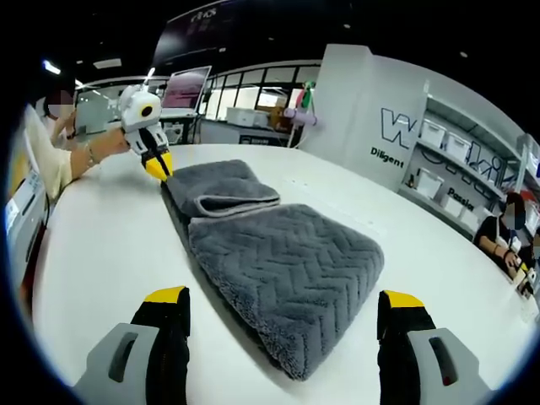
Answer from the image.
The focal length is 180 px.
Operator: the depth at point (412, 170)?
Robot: 190.9 centimeters.
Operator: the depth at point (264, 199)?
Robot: 25.4 centimeters.
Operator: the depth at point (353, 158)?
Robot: 244.4 centimeters.
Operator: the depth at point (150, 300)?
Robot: 7.1 centimeters.
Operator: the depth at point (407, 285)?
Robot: 20.5 centimeters.
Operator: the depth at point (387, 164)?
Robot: 215.9 centimeters.
